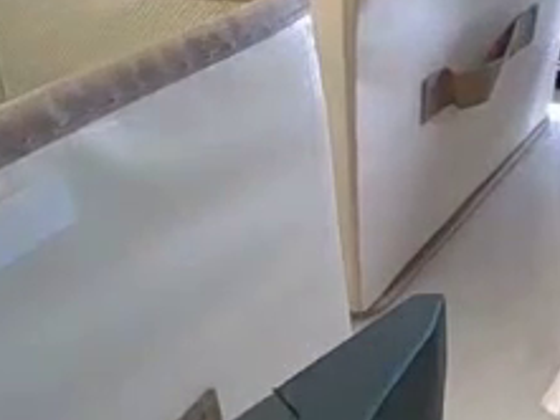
Prompt: What distance separates the point at (312, 188) from the camera? Give it in centimeters. Digits only.
Response: 26.6

Prompt: Which of the point at (490, 322) or the point at (112, 261) is the shorter distance from the camera?
Response: point at (112, 261)

Prompt: Camera distance of the point at (409, 266)? Give it in centimeters. Digits only.
Response: 47.0

Prompt: the depth at the point at (457, 416)? Give it in centimeters. Digits only.
Response: 36.9

Prompt: Tell me the distance between the point at (490, 322) and the point at (457, 416). Give it in centimeters. Digits only.
Response: 7.1

